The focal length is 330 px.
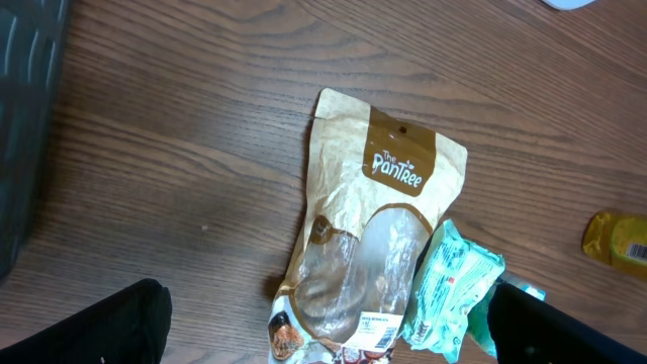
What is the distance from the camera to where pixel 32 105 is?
185mm

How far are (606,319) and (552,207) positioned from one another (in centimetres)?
18.9

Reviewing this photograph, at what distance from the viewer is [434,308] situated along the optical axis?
0.296 meters

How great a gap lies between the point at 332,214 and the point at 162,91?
15.2 cm

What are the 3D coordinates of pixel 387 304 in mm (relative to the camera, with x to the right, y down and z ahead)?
(53, 104, 278)

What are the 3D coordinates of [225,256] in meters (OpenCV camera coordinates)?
(-0.080, 0.060, 0.264)

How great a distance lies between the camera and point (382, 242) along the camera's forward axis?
0.275 m

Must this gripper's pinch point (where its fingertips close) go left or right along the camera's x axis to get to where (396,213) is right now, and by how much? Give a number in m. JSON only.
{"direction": "right", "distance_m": 0.062}

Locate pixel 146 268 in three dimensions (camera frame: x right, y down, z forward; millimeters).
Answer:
(-136, 65, 248)

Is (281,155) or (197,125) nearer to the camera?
(197,125)

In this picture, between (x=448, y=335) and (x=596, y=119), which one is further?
(x=596, y=119)

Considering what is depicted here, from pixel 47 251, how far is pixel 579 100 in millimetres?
507

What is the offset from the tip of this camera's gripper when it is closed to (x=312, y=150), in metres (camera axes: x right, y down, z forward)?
(-0.008, -0.059, 0.162)

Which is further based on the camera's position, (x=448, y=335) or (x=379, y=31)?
(x=448, y=335)

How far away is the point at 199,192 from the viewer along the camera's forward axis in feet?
0.825

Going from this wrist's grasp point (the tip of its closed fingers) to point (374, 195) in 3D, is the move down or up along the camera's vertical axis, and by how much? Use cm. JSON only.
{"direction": "up", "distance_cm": 2.3}

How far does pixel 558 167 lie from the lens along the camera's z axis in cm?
35.8

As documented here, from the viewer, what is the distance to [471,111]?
0.314 m

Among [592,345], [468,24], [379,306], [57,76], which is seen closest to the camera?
[592,345]

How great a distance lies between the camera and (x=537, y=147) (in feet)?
1.131

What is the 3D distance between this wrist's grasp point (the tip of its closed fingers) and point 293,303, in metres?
0.173

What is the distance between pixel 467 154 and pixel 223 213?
9.05 inches

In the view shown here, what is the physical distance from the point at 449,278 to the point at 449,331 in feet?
0.181

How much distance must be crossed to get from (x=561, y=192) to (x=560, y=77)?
0.410 ft

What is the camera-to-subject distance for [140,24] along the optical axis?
225 millimetres

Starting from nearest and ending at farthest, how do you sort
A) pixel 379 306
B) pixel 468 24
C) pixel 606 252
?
pixel 379 306 → pixel 468 24 → pixel 606 252

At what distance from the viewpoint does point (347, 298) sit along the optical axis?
0.256 m
